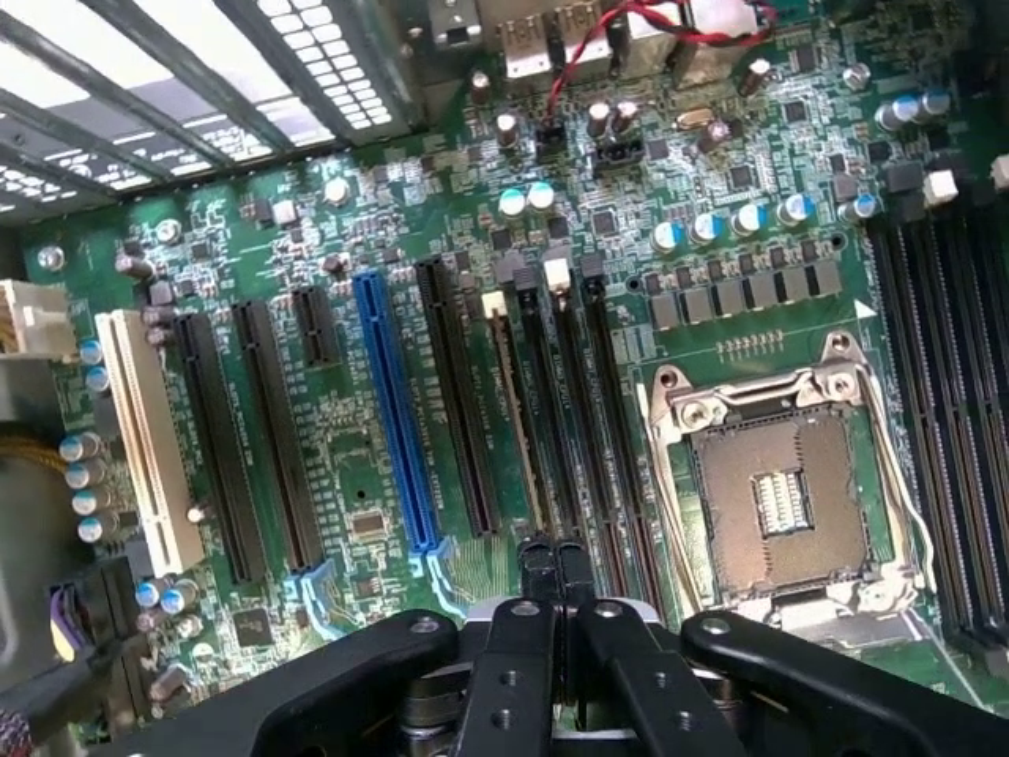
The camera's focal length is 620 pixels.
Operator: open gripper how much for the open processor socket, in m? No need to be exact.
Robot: About 0.08m.
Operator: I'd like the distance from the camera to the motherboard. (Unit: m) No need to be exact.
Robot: About 0.21m.
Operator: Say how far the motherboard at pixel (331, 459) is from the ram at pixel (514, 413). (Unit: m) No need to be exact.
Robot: About 0.06m.
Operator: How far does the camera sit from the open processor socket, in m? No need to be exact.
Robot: About 0.20m.
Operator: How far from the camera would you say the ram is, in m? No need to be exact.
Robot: About 0.20m.
